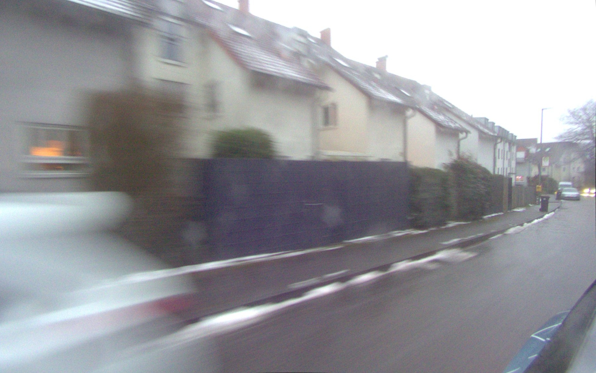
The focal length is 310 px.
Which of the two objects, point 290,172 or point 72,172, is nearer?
point 72,172

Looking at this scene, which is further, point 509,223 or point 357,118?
point 357,118

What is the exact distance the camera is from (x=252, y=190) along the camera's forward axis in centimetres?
548

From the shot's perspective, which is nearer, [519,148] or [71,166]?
[71,166]

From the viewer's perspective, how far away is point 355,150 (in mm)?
14423

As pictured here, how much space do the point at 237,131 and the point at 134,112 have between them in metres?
3.65

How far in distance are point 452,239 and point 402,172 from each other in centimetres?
211

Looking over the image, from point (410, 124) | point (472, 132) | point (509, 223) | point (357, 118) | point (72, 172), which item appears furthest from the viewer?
point (472, 132)

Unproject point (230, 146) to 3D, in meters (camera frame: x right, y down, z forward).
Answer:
(-1.77, -0.97, 8.58)

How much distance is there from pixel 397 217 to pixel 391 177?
116 cm

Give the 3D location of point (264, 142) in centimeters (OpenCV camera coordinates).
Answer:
(-82, -109, 856)

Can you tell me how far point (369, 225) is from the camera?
771 cm

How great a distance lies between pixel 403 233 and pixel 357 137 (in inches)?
271

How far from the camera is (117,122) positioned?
4700mm

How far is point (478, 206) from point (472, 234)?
391 centimetres

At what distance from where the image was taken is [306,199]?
249 inches

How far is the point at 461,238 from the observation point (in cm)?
786

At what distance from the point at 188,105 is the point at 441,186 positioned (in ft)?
27.4

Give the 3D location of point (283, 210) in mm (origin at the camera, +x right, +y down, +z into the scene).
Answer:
(-193, 504, 5897)

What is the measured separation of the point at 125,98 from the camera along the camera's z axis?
521 cm

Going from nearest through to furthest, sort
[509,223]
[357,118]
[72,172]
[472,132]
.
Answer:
1. [72,172]
2. [509,223]
3. [357,118]
4. [472,132]

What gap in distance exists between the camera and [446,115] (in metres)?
19.6

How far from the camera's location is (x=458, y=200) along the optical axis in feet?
39.0
